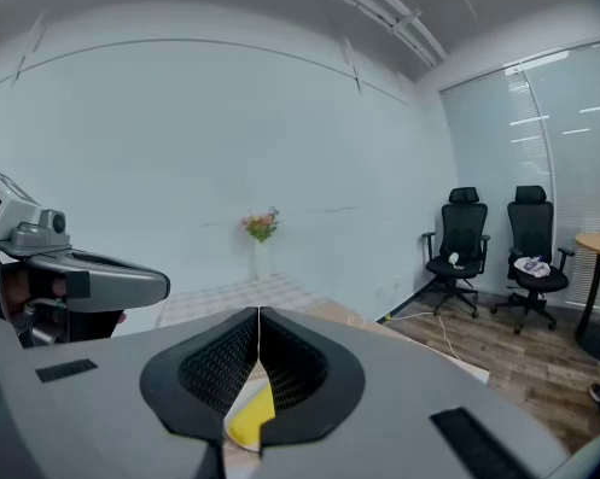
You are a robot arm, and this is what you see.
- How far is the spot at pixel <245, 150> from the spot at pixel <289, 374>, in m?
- Close to 0.93 metres.
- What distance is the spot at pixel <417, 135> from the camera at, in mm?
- Approximately 1697 millimetres.
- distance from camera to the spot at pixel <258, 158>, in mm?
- About 858 millimetres from the camera.
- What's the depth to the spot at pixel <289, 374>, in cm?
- Depth: 9 centimetres.
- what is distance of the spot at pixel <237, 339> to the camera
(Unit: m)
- The spot at pixel <237, 339> sits about 0.09 metres away.
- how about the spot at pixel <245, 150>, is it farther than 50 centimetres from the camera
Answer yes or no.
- Yes.
